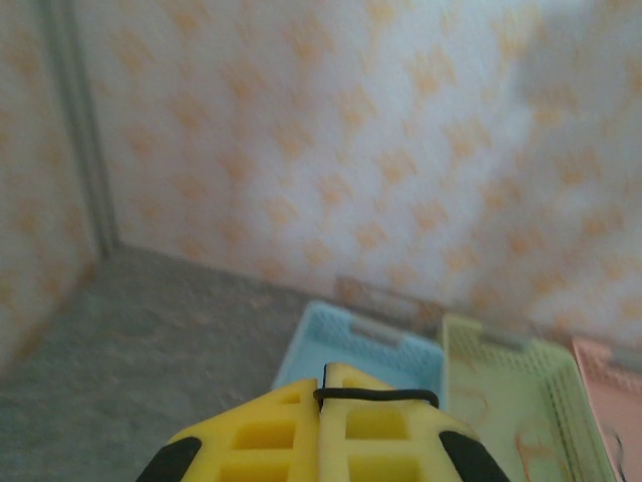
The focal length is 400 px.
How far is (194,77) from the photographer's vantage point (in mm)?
488

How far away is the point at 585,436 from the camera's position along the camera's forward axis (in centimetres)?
52.9

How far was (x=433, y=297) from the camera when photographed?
66.3 cm

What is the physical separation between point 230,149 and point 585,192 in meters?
0.468

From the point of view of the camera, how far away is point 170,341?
22.99 inches

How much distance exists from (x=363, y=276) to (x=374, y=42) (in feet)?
1.182

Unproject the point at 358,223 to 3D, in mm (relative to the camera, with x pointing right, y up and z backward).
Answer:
(63, 28, -591)

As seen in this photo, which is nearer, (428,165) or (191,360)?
(428,165)

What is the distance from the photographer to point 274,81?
0.474m

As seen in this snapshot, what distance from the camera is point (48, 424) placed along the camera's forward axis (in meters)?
0.476

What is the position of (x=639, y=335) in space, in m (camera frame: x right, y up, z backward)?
(0.527, -0.153, -0.637)

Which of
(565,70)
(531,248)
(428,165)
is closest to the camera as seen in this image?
(565,70)

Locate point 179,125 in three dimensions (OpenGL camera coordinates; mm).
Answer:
(-187, 159, -535)

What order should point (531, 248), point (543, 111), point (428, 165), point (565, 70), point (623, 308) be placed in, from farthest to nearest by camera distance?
point (623, 308) → point (531, 248) → point (428, 165) → point (543, 111) → point (565, 70)

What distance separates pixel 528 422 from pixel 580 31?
1.731 feet

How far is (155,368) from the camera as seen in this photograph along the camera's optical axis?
55.2cm

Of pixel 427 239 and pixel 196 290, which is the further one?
pixel 196 290

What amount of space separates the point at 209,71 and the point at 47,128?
22.0 cm

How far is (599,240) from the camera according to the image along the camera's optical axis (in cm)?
53.7

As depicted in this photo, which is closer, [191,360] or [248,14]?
[248,14]

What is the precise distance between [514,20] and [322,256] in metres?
0.401

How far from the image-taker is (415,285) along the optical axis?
2.143 feet

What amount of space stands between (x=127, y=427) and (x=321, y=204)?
0.387 metres
